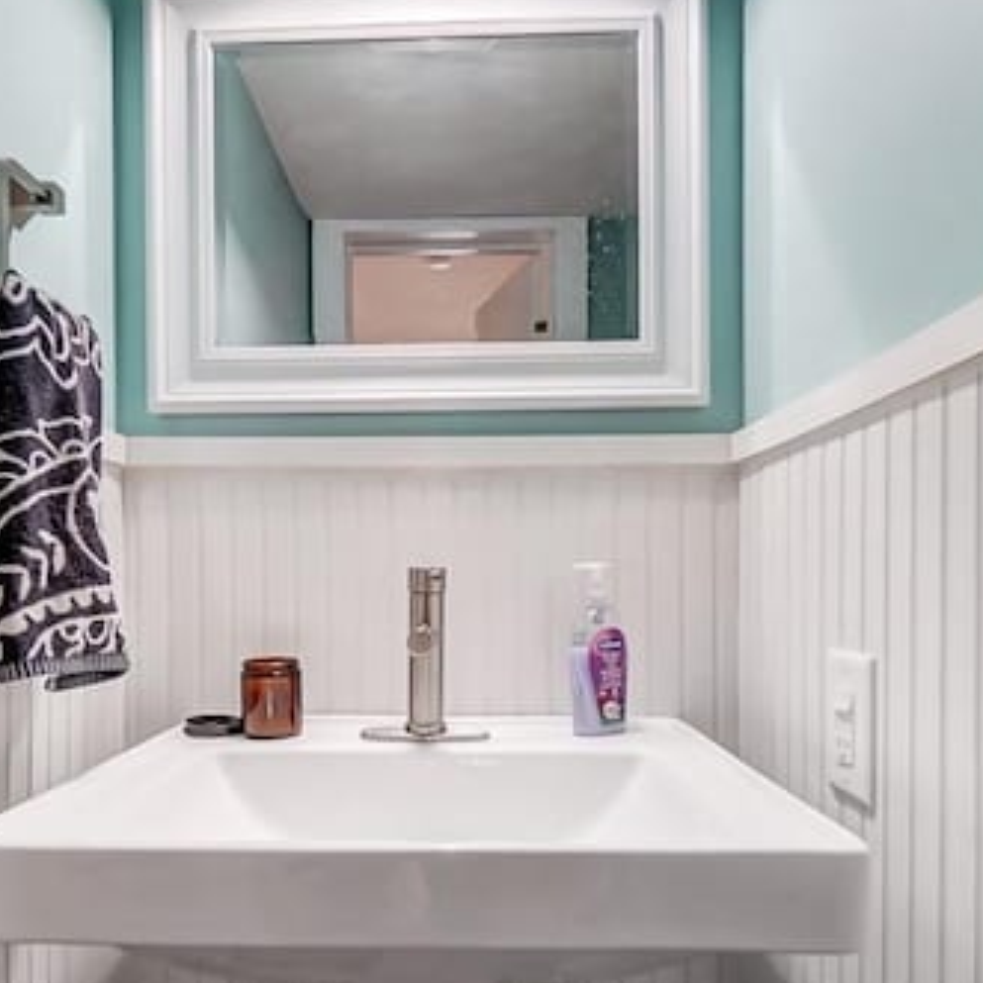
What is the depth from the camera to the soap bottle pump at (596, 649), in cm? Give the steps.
Edge pixels: (599, 562), (599, 735)
Physical size parallel to the image plane ≈ 19.6 cm
Apparent size = 735 - 562 = 173 px
Focal length ≈ 950 px
Depth = focal length · physical size / apparent size = 950 · 19.6 / 173 = 107.6 cm
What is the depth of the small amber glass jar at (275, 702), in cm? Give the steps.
Edge pixels: (271, 655), (271, 739)
Physical size parallel to the image plane ≈ 9.4 cm
Apparent size = 739 - 655 = 84 px
Depth = focal length · physical size / apparent size = 950 · 9.4 / 84 = 106.3 cm
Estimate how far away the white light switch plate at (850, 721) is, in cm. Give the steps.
Edge pixels: (853, 650), (853, 805)
Physical size parallel to the image plane ≈ 14.2 cm
Apparent size = 805 - 650 = 155 px
Depth = focal length · physical size / apparent size = 950 · 14.2 / 155 = 87.0 cm
